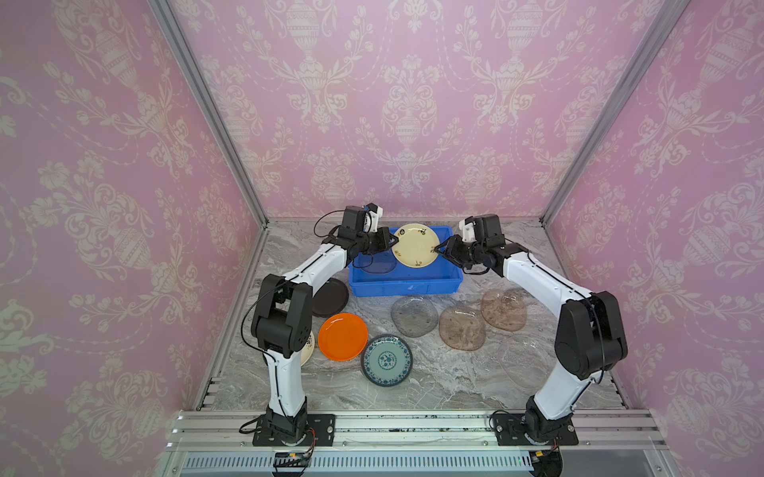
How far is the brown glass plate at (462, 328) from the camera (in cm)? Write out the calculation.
Opposite edges: (462, 304), (462, 351)
Real size ≈ 15.3 cm
Size in the image = 351 - 304 = 47 px
Focal length ≈ 300 px
Distance from the camera = focal length × real size / size in the image = 300 × 15.3 / 47 = 97.7 cm
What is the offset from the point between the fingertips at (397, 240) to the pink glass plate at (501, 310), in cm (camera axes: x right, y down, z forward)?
34.6, 23.0, 3.4
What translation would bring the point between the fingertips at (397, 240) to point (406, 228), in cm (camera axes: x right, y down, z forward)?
3.1, -3.7, 0.8
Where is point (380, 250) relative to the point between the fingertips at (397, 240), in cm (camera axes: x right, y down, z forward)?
-5.1, 3.1, -9.0
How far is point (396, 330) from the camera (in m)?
0.916
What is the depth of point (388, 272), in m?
1.054
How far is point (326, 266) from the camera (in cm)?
63.3
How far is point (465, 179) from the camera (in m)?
1.122
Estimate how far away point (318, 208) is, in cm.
122.8
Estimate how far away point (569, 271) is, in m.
1.126
